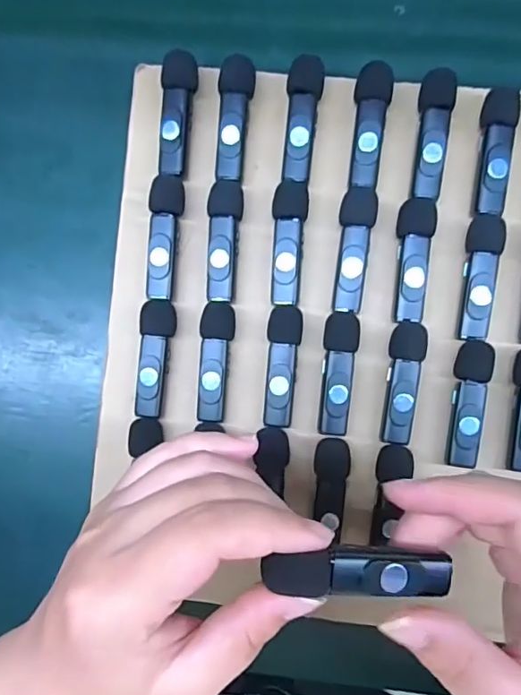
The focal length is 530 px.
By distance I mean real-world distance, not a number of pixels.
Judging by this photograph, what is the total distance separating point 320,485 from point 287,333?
3.31 inches

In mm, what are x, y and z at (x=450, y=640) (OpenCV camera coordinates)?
(60, 93, 160)

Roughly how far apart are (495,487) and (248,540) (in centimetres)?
8.5

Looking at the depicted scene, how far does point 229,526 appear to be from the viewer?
0.156 m

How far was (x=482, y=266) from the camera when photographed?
28.8 cm

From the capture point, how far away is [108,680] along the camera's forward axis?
0.150 metres

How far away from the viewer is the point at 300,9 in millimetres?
324

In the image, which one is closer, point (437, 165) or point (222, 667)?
point (222, 667)

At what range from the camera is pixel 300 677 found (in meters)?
0.309

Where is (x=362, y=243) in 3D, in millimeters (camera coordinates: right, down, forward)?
(54, -53, 291)

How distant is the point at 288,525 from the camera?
167 millimetres

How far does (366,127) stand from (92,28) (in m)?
0.178

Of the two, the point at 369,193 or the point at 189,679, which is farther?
the point at 369,193

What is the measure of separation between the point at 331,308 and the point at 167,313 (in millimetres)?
89

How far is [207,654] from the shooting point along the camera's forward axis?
16.5 centimetres

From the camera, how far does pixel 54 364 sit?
0.308 meters

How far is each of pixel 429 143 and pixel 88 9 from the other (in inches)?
8.56

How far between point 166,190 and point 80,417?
13.7 cm

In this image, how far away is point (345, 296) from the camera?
29.2cm

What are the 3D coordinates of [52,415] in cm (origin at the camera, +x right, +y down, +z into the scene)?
(-12.2, 4.2, 30.6)

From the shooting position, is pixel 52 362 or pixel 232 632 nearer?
pixel 232 632
